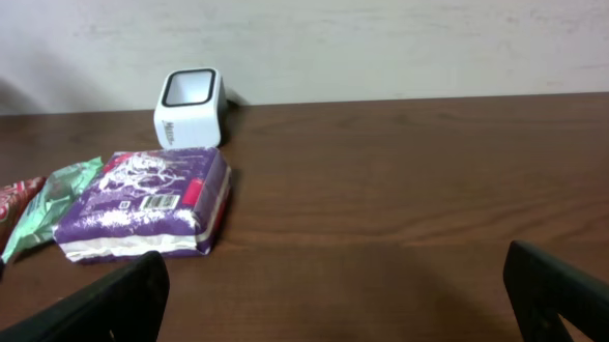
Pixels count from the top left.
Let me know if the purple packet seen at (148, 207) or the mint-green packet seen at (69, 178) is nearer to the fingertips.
the purple packet
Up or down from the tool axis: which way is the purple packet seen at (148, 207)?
down
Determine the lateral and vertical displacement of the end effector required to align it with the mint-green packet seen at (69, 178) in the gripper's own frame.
287 mm to the left and 105 mm down
